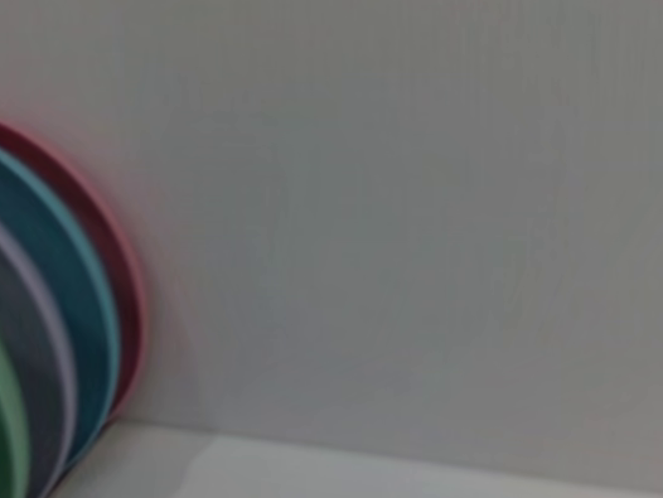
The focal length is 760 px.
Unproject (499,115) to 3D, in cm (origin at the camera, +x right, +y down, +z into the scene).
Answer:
(6.8, -5.4, 30.6)

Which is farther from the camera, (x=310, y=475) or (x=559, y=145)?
(x=310, y=475)

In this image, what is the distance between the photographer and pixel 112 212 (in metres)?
0.38

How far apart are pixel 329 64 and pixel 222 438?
0.21 metres

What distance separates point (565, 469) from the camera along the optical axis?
1.199 feet

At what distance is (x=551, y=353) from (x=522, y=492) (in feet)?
0.25

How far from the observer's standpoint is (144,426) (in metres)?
0.43

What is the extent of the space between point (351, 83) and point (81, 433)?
20.6 cm

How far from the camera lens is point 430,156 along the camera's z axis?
0.32 meters

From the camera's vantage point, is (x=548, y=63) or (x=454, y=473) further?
(x=454, y=473)

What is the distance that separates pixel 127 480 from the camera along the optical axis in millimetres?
399

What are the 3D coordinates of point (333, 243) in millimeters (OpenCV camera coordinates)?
(1, -2, 351)

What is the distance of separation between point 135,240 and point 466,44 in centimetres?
19.0

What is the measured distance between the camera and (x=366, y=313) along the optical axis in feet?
1.18

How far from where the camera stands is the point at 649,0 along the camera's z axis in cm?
27.5

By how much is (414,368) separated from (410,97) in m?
0.13

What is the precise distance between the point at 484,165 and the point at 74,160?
7.81 inches

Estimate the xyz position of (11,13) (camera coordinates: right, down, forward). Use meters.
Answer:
(-0.145, -0.107, 0.353)

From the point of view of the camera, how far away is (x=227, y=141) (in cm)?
34.8

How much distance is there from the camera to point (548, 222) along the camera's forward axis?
1.039 ft

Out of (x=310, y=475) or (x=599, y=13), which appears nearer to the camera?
(x=599, y=13)
